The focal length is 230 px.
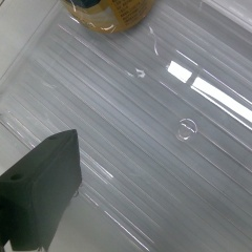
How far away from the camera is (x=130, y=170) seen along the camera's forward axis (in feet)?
0.496

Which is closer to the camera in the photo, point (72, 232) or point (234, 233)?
point (234, 233)

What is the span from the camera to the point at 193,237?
0.139m

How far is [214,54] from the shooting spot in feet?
0.461

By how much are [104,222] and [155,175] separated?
4.7 centimetres

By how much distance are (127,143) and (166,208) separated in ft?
0.161

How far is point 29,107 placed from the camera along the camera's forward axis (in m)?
0.174

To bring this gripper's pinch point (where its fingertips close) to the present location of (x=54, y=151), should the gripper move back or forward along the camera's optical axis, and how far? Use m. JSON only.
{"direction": "back", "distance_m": 0.030}

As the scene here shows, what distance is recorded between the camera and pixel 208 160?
5.45 inches

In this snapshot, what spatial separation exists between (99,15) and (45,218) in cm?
10.8

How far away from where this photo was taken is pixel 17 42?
17.9 cm

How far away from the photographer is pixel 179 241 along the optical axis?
0.141 m

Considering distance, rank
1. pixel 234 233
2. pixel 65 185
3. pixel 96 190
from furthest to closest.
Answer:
pixel 96 190
pixel 234 233
pixel 65 185

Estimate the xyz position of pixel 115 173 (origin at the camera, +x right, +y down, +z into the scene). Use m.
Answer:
(-0.007, 0.032, 0.154)

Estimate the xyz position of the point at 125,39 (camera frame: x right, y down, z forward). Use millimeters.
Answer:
(0, -59, 157)

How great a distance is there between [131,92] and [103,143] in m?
0.039

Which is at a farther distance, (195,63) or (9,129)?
(9,129)

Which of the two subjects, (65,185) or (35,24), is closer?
(65,185)

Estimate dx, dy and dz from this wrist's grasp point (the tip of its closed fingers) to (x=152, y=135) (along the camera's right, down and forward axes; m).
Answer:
(-0.005, -0.003, 0.038)

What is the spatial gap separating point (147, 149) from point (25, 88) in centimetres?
10.0

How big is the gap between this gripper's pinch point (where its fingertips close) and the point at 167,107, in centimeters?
4.2

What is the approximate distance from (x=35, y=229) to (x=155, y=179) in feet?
0.304

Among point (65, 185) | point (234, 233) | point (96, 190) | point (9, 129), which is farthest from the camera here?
point (9, 129)

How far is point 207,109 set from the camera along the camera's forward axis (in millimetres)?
140

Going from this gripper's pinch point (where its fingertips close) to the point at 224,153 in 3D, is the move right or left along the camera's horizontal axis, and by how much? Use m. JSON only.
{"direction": "right", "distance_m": 0.038}

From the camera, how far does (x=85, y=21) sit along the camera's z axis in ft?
0.466

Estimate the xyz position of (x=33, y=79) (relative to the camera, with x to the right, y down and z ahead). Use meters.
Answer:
(-0.066, -0.034, 0.174)
